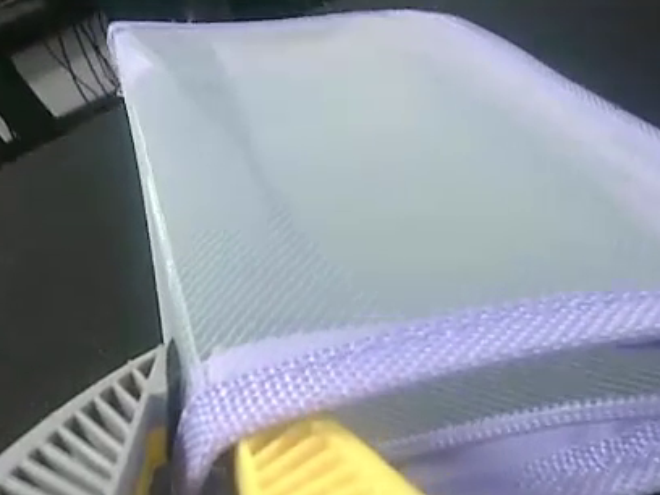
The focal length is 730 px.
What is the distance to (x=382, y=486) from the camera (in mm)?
94

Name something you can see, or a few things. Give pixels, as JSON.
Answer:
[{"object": "pouch", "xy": [405, 169]}]

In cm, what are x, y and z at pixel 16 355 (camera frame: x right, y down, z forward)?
(-12.3, 4.2, 27.9)

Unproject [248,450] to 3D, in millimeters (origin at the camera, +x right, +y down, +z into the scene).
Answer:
(-11, 28, 101)

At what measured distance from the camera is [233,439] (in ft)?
0.335

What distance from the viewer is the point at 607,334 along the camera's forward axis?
114mm

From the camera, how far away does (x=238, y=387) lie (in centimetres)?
10.4

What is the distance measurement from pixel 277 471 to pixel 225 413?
0.036 feet

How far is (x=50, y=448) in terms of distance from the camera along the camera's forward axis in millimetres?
101

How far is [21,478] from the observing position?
3.80 inches

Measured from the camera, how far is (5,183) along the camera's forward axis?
414 mm

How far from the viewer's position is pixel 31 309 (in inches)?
11.84

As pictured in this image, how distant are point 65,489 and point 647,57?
27.8 centimetres

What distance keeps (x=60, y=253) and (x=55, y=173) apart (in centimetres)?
8.9
